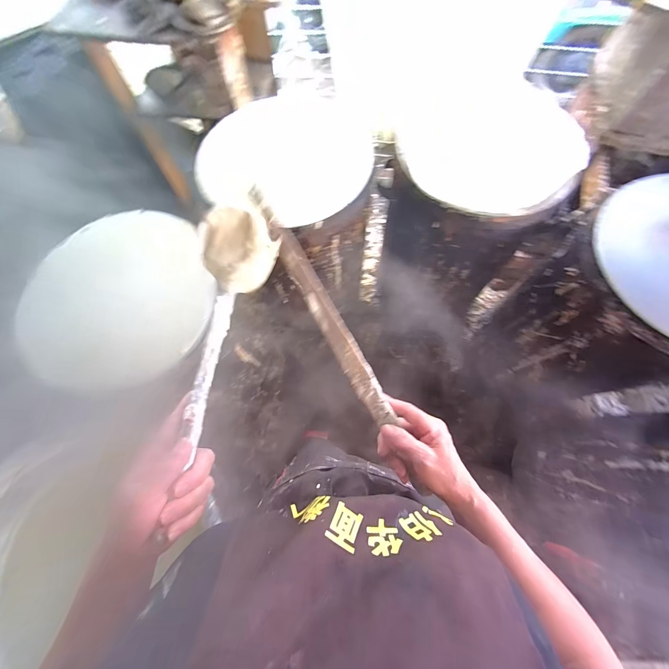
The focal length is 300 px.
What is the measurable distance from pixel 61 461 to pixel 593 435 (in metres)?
1.282

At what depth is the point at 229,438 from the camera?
110.7cm

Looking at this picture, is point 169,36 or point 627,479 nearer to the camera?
point 627,479

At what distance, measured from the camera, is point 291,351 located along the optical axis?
1.223 metres

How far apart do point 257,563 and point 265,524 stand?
3.9 centimetres

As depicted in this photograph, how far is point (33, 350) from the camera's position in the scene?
62.5cm

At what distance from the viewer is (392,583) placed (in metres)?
0.225

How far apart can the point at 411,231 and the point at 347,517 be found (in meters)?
0.657

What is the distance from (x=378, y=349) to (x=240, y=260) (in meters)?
1.001

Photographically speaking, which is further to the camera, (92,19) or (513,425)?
(513,425)

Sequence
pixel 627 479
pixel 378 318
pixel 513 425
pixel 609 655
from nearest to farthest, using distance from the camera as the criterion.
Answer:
pixel 609 655
pixel 627 479
pixel 513 425
pixel 378 318

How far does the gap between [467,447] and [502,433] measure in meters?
0.205

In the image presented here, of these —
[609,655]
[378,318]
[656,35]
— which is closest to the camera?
[609,655]

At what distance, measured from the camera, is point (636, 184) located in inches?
23.41

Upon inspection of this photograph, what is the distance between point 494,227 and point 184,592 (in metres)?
0.735

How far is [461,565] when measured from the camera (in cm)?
23.7

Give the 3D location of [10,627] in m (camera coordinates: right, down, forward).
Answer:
(-0.680, 0.615, 0.620)

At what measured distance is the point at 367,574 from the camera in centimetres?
23.3

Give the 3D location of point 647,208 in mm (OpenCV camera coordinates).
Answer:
(609, -245, 575)

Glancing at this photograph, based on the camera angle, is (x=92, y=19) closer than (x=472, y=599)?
No

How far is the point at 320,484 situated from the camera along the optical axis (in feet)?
1.218

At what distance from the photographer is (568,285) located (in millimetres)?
619

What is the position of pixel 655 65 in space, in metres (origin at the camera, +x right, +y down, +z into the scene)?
(0.743, -0.622, 0.683)
